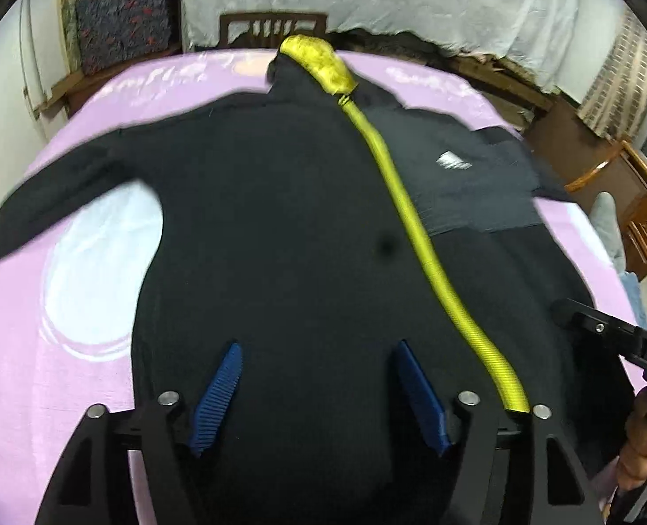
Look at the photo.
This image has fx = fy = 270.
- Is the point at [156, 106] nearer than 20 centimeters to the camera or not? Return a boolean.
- False
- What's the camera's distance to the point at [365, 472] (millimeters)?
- ~95 millimeters.
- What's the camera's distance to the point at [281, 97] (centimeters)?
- ~28.6 centimeters.
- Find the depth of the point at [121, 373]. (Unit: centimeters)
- ~11.2 centimeters.
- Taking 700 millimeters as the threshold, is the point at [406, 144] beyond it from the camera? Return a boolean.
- False
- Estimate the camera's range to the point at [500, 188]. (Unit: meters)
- ~0.245 meters.
